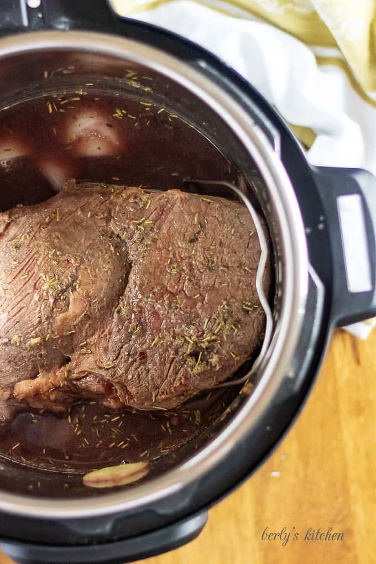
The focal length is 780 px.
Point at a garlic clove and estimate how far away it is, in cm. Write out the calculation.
Location: (116, 475)
Edge pixels: (83, 481), (149, 468)
Size in pixels = √((149 - 83)² + (481 - 468)²) = 67 px
True size ≈ 3.4 cm
Depth = focal length × true size / size in pixels = 780 × 3.4 / 67 = 39.6 cm
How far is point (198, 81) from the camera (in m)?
0.36
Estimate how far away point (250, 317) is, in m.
0.40
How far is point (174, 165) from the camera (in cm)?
41.9
